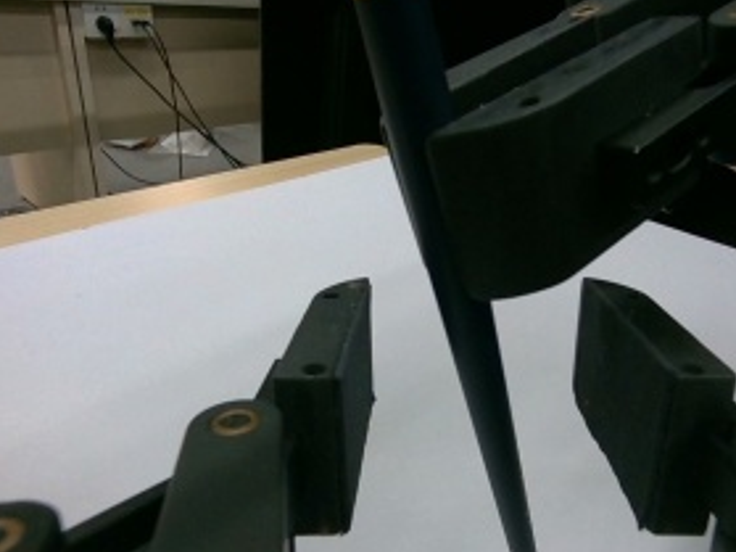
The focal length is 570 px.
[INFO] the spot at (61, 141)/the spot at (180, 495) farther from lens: the spot at (61, 141)
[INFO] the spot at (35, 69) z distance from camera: 142 cm
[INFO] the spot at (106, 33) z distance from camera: 146 cm
